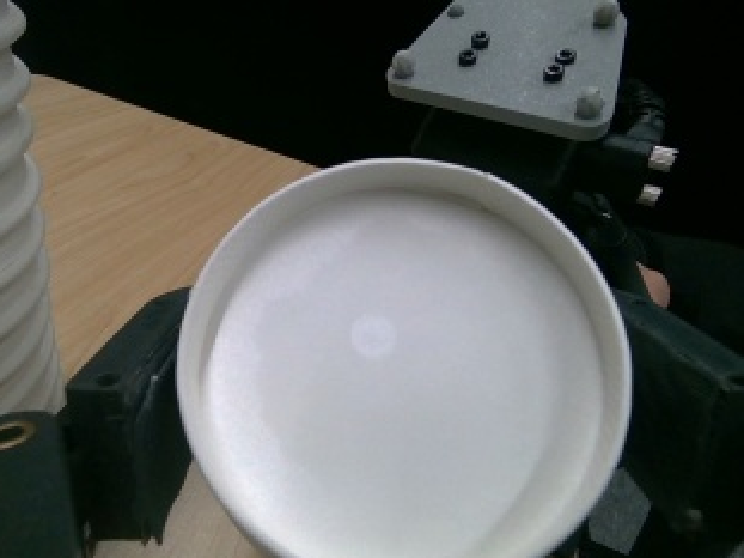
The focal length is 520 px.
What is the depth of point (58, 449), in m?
0.06
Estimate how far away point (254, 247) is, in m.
0.08
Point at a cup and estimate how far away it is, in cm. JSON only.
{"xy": [405, 386], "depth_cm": 7.3}
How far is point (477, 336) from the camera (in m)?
0.07
